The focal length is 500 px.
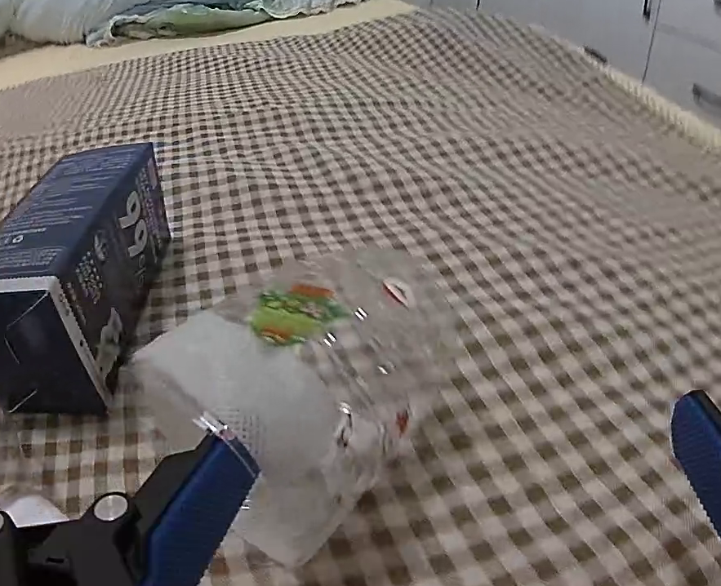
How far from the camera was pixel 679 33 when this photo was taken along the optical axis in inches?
32.04

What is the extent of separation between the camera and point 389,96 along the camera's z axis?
47.8 centimetres

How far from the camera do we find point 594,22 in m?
1.057

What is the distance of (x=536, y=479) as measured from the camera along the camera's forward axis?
15.3cm

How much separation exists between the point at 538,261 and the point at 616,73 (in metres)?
0.393

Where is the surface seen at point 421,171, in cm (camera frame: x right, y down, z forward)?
(4.1, -8.3, 33.9)

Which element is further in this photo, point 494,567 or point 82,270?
point 82,270

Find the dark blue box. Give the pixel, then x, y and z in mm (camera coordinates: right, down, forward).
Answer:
[67,270], at (-107, -6, 160)

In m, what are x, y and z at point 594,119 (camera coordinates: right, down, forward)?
(0.223, -0.170, 0.431)

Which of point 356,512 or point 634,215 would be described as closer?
point 356,512

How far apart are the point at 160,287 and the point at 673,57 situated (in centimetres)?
110.9

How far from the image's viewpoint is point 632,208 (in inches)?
11.70

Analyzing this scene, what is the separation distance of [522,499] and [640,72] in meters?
1.165

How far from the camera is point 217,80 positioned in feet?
1.818

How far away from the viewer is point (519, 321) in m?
0.215

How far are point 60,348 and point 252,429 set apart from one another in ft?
0.334

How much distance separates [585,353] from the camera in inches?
7.74

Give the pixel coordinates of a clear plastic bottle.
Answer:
[320, 368]

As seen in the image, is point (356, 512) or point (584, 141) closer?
point (356, 512)
